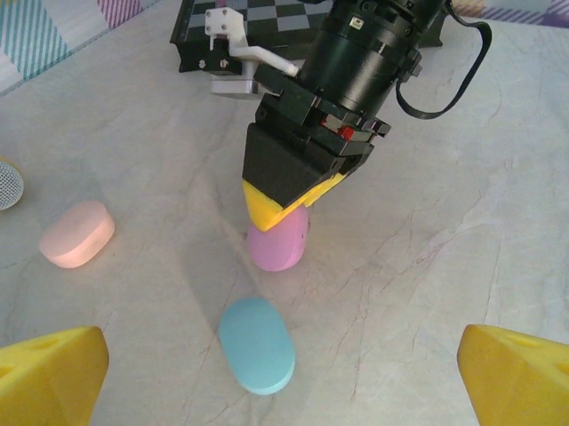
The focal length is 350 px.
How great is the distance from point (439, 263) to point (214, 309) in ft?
0.565

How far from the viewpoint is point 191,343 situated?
9.46 inches

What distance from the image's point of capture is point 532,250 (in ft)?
0.867

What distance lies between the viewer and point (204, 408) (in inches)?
8.43

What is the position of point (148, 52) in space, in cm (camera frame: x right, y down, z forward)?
(-19.7, -24.2, 51.9)

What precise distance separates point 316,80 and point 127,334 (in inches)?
8.42

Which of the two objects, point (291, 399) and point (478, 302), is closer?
point (291, 399)

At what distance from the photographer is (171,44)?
528mm

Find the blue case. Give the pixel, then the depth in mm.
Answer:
[257, 344], 212 mm

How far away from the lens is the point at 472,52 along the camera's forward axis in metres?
0.449

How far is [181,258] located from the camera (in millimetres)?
285

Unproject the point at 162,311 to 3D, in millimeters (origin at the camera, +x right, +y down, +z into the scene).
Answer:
(-87, 72, 257)

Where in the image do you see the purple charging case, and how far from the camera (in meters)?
(277, 244), 0.249 meters

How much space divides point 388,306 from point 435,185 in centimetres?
13.0

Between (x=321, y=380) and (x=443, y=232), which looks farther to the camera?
(x=443, y=232)

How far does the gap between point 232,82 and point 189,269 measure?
0.479 ft

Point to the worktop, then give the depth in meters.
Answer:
[462, 222], 0.286 meters

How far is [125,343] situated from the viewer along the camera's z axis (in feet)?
0.801

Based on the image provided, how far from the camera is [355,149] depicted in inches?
8.12

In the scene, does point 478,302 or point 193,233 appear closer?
point 478,302
